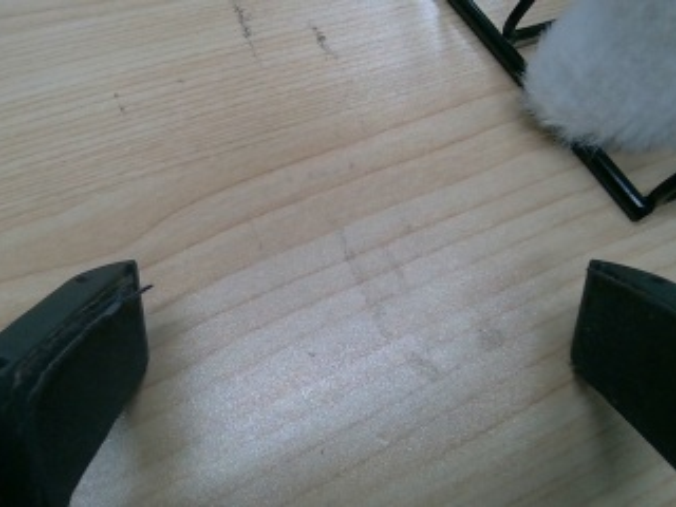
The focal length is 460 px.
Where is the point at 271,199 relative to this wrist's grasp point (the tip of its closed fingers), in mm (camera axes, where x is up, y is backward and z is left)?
(22, -6, 20)

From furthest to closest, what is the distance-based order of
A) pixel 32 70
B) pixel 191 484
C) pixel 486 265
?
pixel 32 70 → pixel 486 265 → pixel 191 484

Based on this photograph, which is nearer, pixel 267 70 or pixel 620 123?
pixel 620 123

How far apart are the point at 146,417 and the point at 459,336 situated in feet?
0.234

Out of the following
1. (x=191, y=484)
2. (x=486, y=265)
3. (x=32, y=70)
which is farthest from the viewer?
(x=32, y=70)

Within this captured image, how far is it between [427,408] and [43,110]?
135mm

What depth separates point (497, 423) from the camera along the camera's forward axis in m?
0.098

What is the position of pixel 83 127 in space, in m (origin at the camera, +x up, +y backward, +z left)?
(0.037, -0.129, 0.074)

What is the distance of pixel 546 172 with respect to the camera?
12.6cm

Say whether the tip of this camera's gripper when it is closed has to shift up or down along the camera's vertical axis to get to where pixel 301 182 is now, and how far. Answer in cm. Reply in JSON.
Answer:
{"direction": "up", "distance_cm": 2.6}

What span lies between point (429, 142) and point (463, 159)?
10mm

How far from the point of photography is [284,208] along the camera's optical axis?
11.9cm

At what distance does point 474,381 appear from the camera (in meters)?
0.102

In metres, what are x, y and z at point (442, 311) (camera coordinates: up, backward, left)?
(-0.014, -0.109, -0.024)

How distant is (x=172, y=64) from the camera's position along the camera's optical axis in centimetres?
14.0

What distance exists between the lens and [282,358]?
0.103 meters

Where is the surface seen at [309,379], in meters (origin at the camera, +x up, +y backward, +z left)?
(-0.028, -0.101, 0.006)

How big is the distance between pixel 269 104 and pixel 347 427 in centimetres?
9.2

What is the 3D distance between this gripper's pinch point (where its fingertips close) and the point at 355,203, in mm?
22

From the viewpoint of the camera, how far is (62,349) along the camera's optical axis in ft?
0.204

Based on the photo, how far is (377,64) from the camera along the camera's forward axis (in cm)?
14.2

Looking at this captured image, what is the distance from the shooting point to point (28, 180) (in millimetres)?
121

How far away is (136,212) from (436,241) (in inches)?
3.07

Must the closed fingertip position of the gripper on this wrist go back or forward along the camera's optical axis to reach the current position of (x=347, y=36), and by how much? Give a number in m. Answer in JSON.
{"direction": "forward", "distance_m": 0.033}

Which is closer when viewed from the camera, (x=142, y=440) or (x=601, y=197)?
(x=142, y=440)

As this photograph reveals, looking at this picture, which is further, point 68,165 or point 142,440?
point 68,165

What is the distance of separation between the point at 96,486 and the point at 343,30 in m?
0.143
